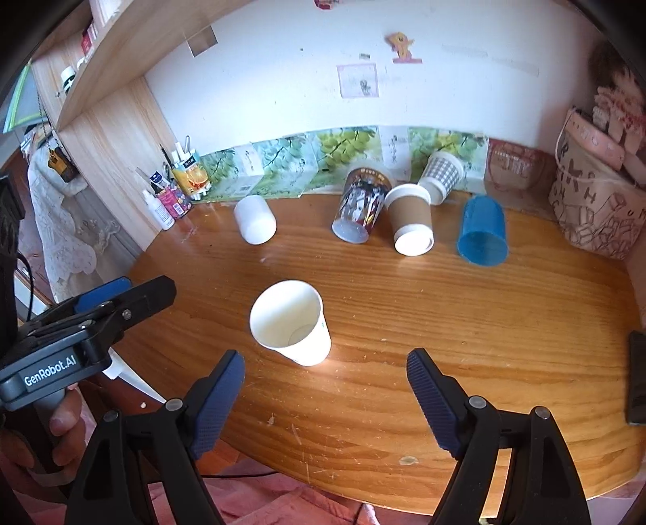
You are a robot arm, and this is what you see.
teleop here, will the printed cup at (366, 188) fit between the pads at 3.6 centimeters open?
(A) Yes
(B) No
(B)
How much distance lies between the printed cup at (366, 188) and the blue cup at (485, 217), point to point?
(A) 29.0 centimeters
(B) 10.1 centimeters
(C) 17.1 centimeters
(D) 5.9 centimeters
(C)
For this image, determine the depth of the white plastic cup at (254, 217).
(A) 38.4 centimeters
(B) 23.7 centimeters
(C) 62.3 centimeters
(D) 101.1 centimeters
(A)
